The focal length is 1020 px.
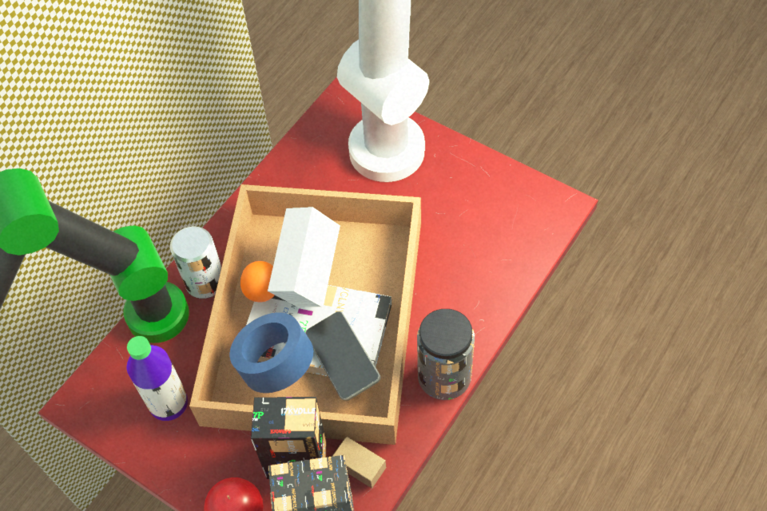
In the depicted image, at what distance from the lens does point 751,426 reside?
2.405 meters

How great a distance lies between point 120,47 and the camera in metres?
1.690

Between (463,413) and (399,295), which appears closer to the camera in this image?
(399,295)

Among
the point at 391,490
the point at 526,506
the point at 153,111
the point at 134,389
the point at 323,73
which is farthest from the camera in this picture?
the point at 323,73

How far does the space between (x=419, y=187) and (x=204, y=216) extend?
2.050ft

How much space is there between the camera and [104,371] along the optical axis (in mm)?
1600

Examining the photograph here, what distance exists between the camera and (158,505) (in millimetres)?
2357

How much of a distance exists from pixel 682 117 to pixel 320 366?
174.3 cm

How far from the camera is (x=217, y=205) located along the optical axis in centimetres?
222.4

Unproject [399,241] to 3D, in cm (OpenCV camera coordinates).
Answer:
(2.6, -2.3, 170.5)

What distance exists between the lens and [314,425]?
1.367 meters

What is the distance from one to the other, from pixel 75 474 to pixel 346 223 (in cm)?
96.5

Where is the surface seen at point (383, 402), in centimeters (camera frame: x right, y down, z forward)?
(0.1, 22.4, 155.2)

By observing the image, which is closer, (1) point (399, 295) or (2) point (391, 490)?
(2) point (391, 490)

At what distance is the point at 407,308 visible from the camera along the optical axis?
1.558m

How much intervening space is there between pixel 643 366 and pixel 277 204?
1190mm

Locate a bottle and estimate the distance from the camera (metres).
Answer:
(156, 379), 1.438 metres

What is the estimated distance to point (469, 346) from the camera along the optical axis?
1444 mm
